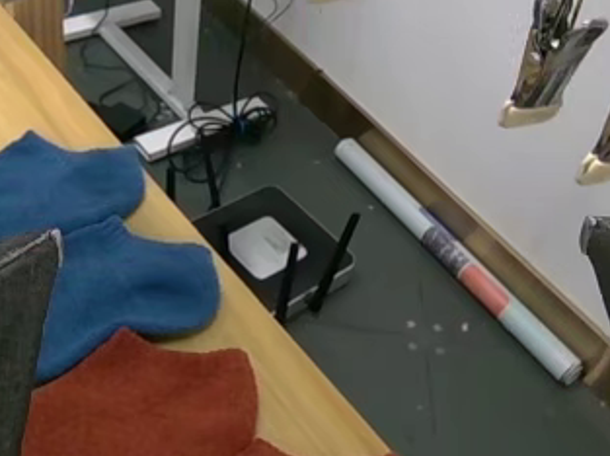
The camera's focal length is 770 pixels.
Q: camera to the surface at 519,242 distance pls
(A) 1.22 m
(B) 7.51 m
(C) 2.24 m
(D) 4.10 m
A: A
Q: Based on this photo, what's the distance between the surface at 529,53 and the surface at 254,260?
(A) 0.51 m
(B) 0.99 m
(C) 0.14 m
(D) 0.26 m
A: B
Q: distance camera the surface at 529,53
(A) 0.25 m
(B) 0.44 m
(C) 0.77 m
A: A
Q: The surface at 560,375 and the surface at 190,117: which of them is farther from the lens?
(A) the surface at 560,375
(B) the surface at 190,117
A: B
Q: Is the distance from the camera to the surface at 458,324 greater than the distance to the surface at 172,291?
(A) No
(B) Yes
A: B
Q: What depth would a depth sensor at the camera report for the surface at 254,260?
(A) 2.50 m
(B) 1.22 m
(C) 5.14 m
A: B
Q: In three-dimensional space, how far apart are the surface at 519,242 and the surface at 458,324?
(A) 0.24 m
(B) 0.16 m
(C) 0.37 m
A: B
